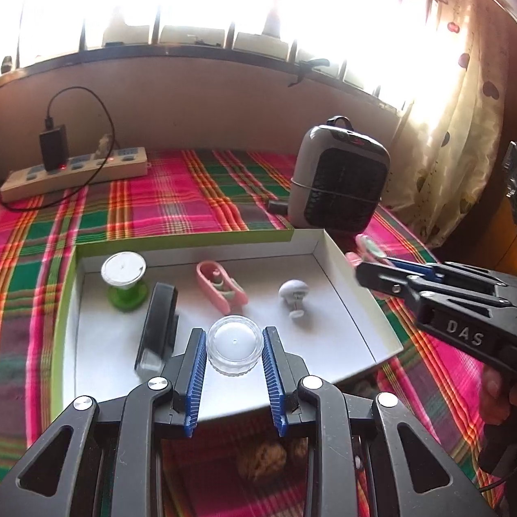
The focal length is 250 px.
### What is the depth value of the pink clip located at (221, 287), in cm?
Depth: 20.3 centimetres.

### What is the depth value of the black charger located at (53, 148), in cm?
Depth: 27.2 centimetres.

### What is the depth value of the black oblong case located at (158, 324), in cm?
Depth: 15.4 centimetres.

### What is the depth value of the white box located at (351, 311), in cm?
Depth: 21.5 centimetres.

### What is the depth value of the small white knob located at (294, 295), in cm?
Depth: 20.2 centimetres.

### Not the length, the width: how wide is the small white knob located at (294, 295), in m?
Approximately 0.022 metres.

